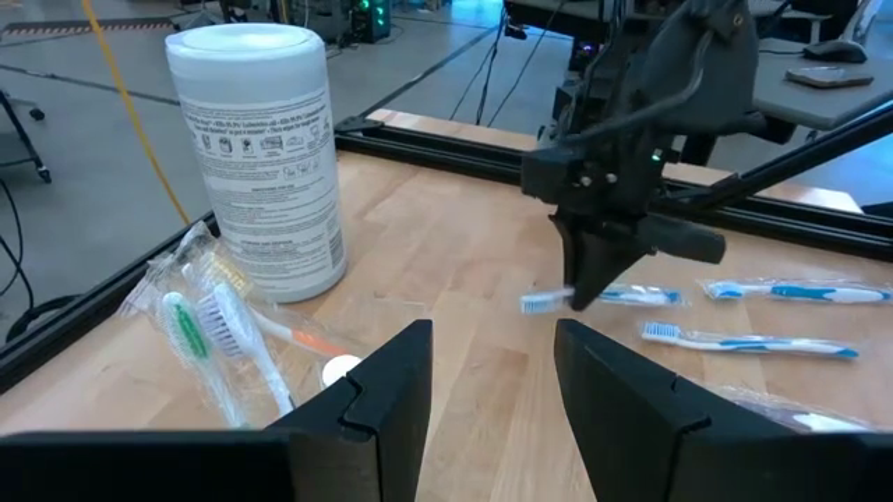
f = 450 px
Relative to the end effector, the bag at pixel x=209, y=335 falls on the left.
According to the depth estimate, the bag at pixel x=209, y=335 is 0.172 metres from the camera.
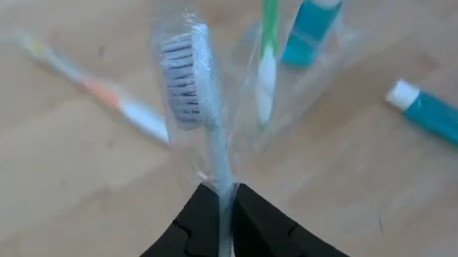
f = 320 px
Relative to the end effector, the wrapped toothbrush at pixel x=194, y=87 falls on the left.
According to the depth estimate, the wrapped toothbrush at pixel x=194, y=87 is 0.109 metres from the camera.
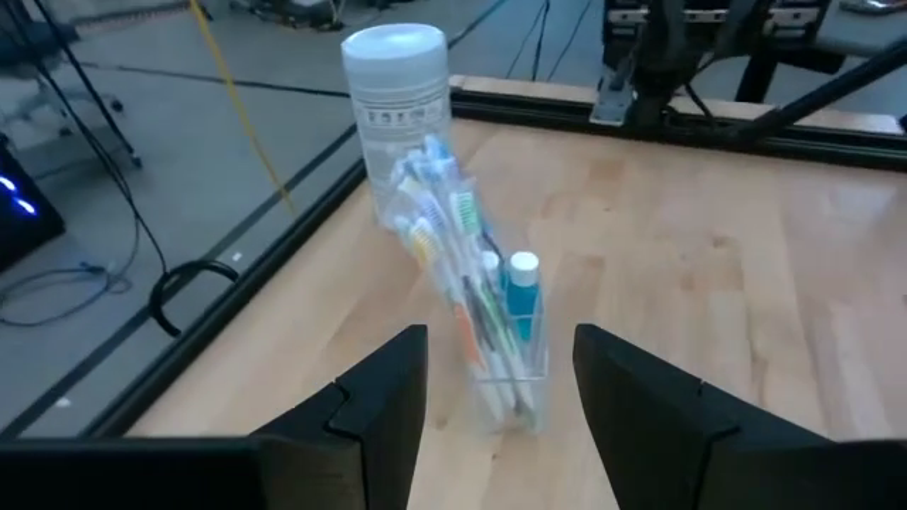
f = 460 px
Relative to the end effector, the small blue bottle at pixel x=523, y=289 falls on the right.
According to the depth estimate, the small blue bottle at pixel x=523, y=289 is 0.379 metres from the camera.
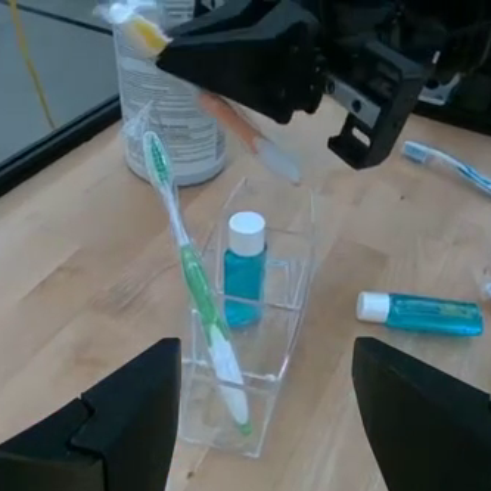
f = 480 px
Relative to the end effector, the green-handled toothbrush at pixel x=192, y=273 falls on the left.
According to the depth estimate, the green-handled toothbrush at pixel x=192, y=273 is 0.266 metres from the camera.
